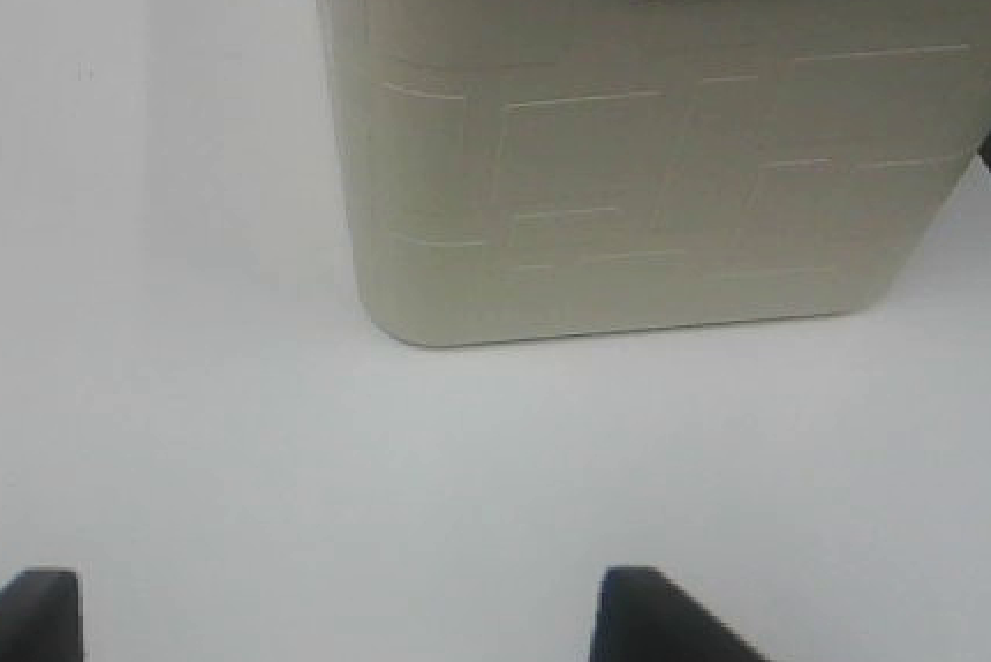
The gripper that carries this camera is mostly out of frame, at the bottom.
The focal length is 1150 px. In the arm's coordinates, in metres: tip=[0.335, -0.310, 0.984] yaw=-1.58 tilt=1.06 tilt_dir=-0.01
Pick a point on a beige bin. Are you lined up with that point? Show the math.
Beige bin: at (653, 84)
Going straight down, the gripper lands: below the picture
Offset right in the picture ≈ 0.103 m
Offset up in the picture ≈ 0.236 m
Picture right, in the arm's axes = (cos(yaw), sin(yaw)) = (cos(-1.58), sin(-1.58)) = (-0.009, -1.000)
Picture up, in the arm's axes = (-sin(yaw), cos(yaw)) = (1.000, -0.009)
Move = offset right * picture right + offset up * picture up = 0.103 * (-0.009, -1.000) + 0.236 * (1.000, -0.009) = (0.235, -0.105) m
Target = tip + move = (0.335, -0.310) + (0.235, -0.105) = (0.570, -0.415) m
Length of the move = sqrt(0.235^2 + (-0.105)^2) = 0.257 m
Lined up (within 0.02 m)? 0.257 >= 0.02, so no
